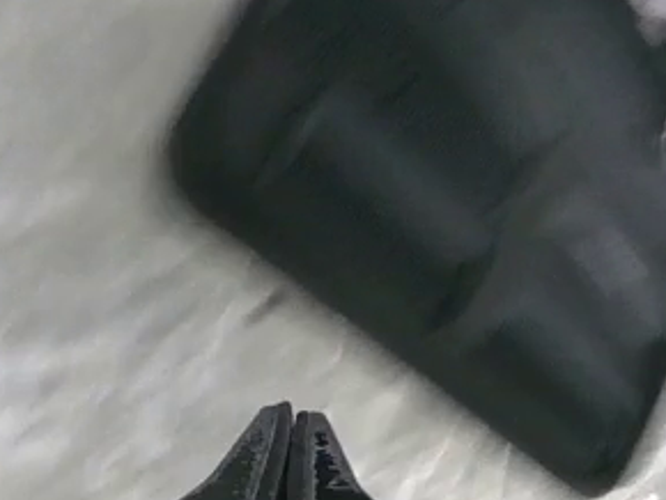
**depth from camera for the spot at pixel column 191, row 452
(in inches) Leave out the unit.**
10.2

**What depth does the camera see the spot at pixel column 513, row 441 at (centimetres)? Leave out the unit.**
32.0

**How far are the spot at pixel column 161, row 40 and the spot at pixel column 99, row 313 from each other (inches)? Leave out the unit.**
2.8

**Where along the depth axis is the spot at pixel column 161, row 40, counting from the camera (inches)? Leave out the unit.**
8.7

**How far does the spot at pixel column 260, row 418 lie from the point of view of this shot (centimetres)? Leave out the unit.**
13.6

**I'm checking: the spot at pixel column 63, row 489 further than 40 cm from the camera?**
no

